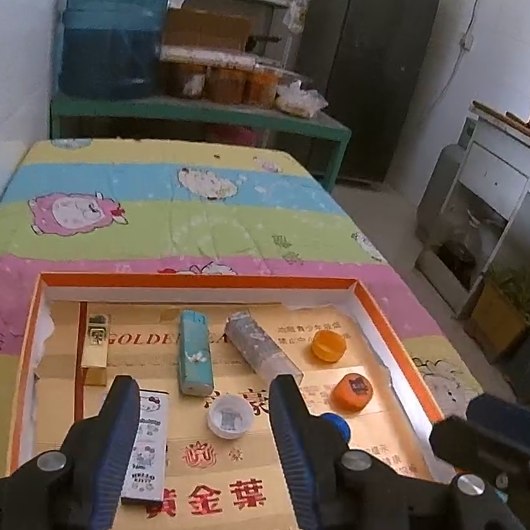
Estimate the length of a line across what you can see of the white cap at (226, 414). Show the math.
Physical size: about 3.1 cm
Edge pixels: (212, 401), (246, 432)
Size in pixels = sqrt((246 - 212)^2 + (432 - 401)^2) = 46 px
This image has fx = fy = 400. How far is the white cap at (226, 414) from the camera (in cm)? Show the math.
Distance from the camera = focal length * physical size / size in pixels = 400 * 3.1 / 46 = 27.0 cm
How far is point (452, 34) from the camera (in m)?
1.583
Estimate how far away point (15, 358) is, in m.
0.273
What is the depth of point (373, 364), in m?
0.325
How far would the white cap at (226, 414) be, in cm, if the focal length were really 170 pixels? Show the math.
Distance from the camera = focal length * physical size / size in pixels = 170 * 3.1 / 46 = 11.5 cm
